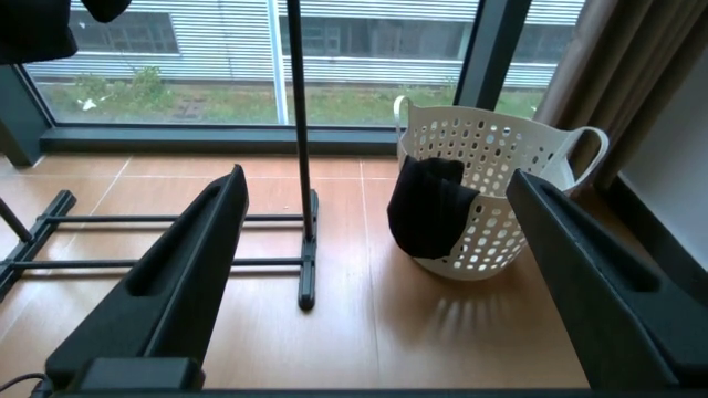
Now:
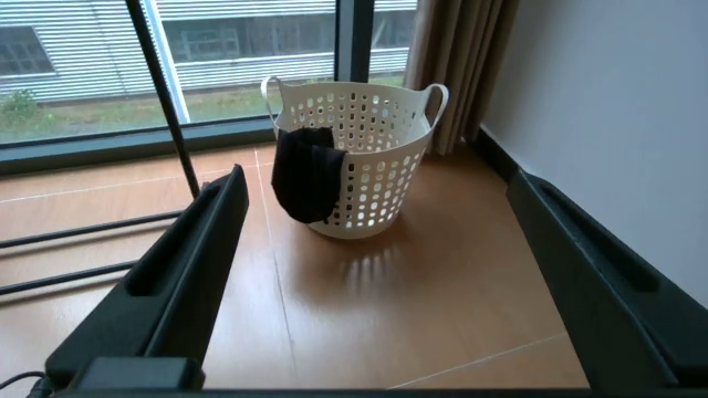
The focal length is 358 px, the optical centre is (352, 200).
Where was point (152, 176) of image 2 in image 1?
[260, 172]
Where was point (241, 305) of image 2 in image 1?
[333, 327]
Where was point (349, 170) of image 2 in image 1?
[475, 212]
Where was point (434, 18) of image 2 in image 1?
[595, 48]
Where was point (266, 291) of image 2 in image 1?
[359, 317]
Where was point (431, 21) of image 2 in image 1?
[592, 51]
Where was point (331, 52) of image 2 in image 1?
[457, 70]
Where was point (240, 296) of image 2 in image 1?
[333, 317]
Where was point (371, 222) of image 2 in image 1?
[482, 267]
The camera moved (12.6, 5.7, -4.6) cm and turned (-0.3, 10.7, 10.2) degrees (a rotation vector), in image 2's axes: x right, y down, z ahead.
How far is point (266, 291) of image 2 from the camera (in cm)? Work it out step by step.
In image 1: (359, 317)
Lens distortion: small
With the camera's turn undone = (359, 317) rotated by (0.3, -10.7, -10.2) degrees = (313, 319)
Parallax in x = 313 - 266 = 47 px
Pixels from centre = 313 - 352 = -39 px
Depth = (focal length * move right - pixels from centre * move ahead) / parallax = (358 * 12.6 - (-39) * (-4.6)) / 47 = (4510.8 - 179.4) / 47 = 4331.4 / 47 = 92.2 cm
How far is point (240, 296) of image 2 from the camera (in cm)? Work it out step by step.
In image 1: (333, 317)
Lens distortion: small
With the camera's turn undone = (333, 317) rotated by (0.3, -10.7, -10.2) degrees = (287, 325)
Parallax in x = 287 - 240 = 47 px
Pixels from centre = 287 - 352 = -65 px
Depth = (focal length * move right - pixels from centre * move ahead) / parallax = (358 * 12.6 - (-65) * (-4.6)) / 47 = (4510.8 - 299) / 47 = 4211.8 / 47 = 89.6 cm
